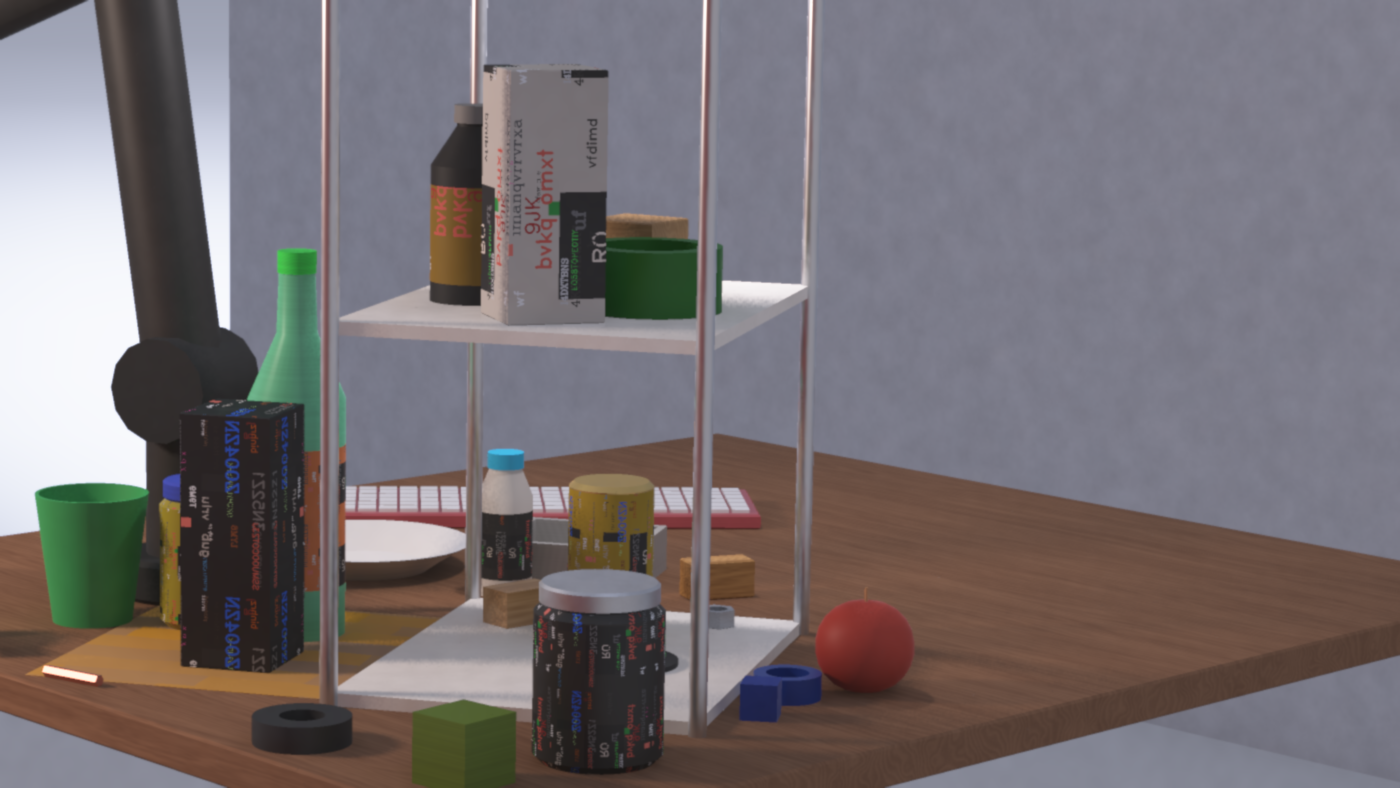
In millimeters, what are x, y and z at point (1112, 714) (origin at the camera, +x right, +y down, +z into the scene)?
(307, 239, 2551)

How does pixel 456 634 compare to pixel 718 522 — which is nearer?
pixel 456 634

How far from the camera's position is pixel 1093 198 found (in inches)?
245.97

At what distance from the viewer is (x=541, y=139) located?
239.8 cm

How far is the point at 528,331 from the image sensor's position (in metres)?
2.384

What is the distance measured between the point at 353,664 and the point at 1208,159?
3715mm

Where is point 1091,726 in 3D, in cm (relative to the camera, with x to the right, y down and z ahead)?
(29.0, 24.6, 253.5)

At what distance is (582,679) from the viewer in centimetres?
227.3

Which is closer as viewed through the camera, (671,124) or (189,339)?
(189,339)

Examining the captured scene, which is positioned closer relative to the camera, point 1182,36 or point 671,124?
point 1182,36

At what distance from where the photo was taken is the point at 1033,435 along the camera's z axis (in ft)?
20.999

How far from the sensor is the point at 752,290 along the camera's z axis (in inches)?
103.87

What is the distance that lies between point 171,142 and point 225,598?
413mm

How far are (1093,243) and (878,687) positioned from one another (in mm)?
3824

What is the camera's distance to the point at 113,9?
107.72 inches

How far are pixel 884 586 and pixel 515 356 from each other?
4.531 metres

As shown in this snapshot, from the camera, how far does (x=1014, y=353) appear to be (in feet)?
21.042
